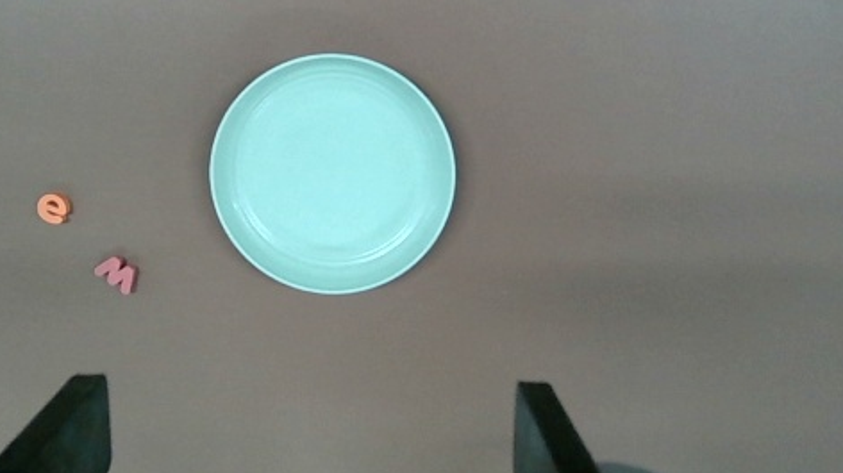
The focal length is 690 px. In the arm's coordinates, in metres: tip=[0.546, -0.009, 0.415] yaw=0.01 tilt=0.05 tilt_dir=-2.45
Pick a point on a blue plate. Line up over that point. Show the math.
Blue plate: at (333, 154)
Spot straight below the gripper: (363, 143)
Gap right in the picture ~ -0.025 m
Gap up in the picture ~ -0.009 m
Picture right, in the arm's axes = (cos(yaw), sin(yaw)) = (cos(0.01), sin(0.01)) = (1.000, 0.010)
Picture up, in the arm's axes = (-sin(yaw), cos(yaw)) = (-0.010, 1.000)
Move = gap right * picture right + gap up * picture up = -0.025 * (1.000, 0.010) + (-0.009) * (-0.010, 1.000) = (-0.025, -0.009) m
Target = tip + move = (0.546, -0.009) + (-0.025, -0.009) = (0.521, -0.018) m
Length of the move = sqrt((-0.025)**2 + (-0.009)**2) = 0.027 m
Lined up to begin with (within 0.02 m)? 0.027 >= 0.02, so no
